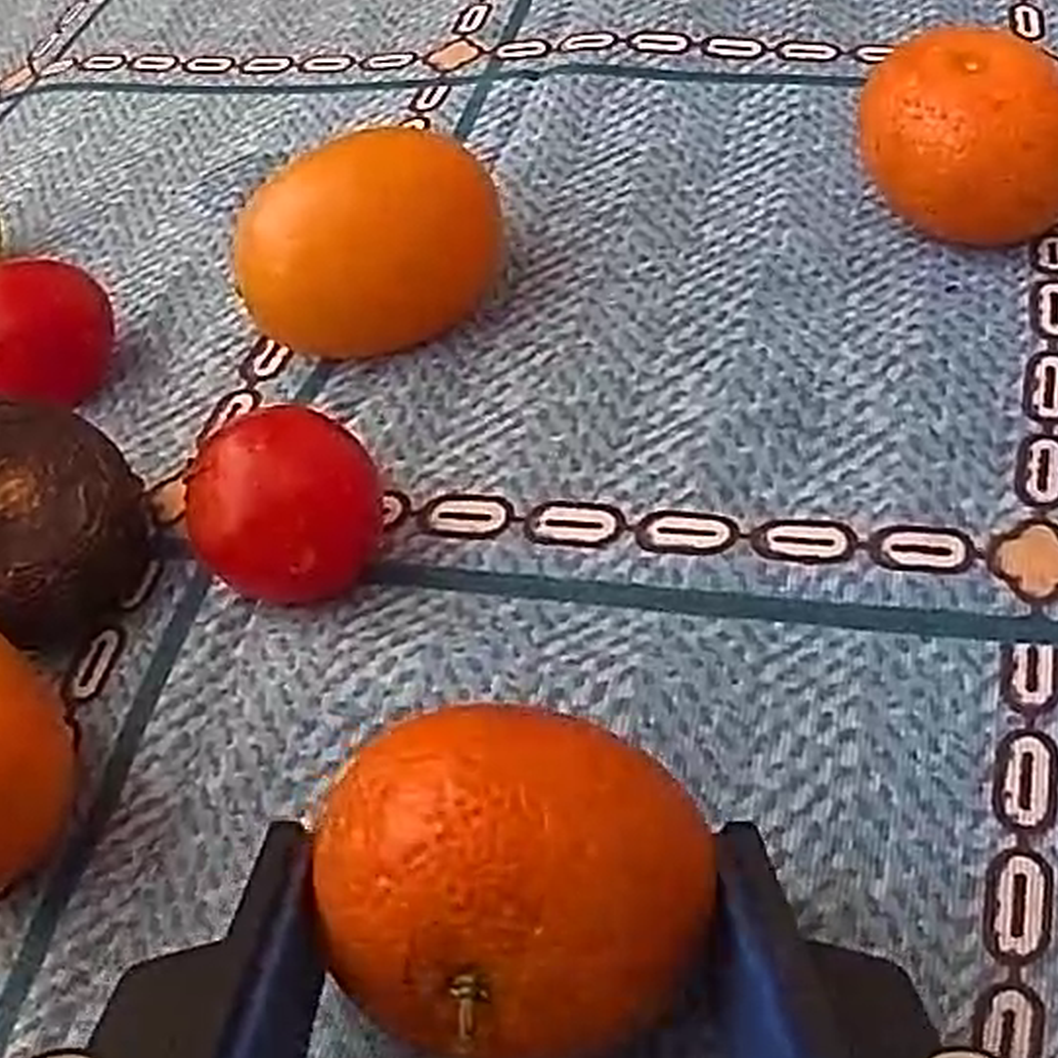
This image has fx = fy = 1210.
At a 5 cm opening, is the red tomato at 282,517 too wide for the gripper fingers?
A) No
B) Yes
-> A
The dark brown fruit at 10,499 stays put; if you carried the red tomato at 282,517 there, would you move it right or left across the image?
A) right
B) left
-> B
